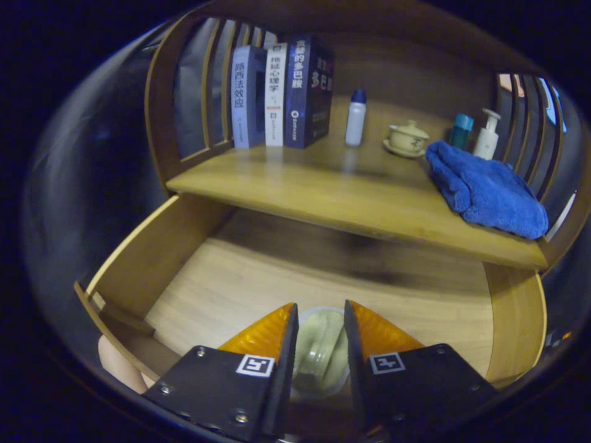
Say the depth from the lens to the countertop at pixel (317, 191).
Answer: The countertop at pixel (317, 191) sits 20.8 cm from the camera.
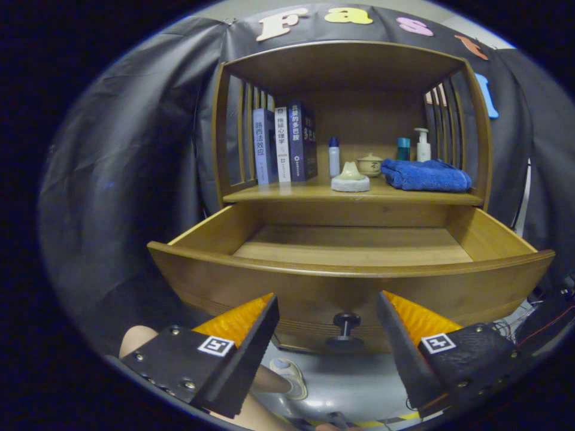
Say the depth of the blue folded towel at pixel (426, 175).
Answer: The blue folded towel at pixel (426, 175) sits 29.7 cm from the camera.
